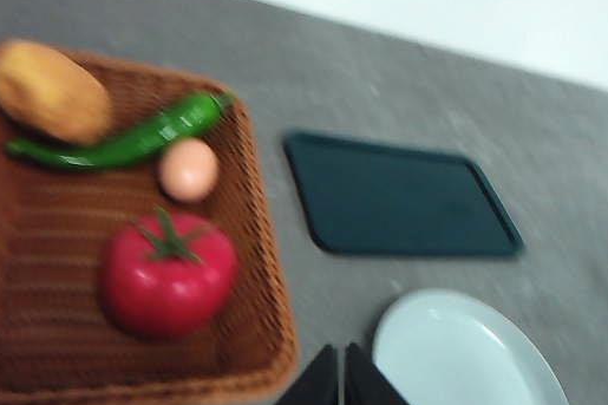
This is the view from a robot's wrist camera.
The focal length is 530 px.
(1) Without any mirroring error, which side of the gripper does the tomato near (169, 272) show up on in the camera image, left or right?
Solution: left
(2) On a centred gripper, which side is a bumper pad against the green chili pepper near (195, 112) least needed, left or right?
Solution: right
